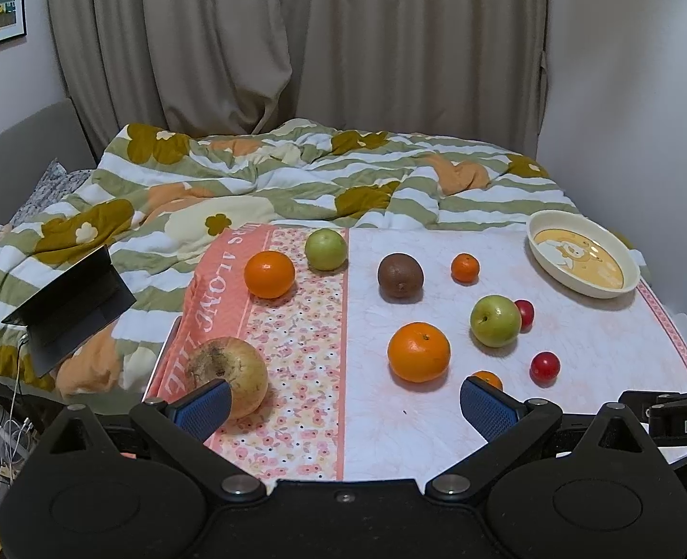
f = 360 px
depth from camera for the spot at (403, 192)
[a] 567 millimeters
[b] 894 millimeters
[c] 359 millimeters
b
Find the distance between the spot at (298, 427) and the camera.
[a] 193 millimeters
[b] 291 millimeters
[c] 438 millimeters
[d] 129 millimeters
b
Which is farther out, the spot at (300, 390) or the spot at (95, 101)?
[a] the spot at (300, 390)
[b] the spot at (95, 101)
b
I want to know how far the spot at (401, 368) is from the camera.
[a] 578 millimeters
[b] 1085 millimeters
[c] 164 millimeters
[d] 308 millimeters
d
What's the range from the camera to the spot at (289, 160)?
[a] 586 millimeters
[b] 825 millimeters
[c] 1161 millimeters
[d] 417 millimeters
c
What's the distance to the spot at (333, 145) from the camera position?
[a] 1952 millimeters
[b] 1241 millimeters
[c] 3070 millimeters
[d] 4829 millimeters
b
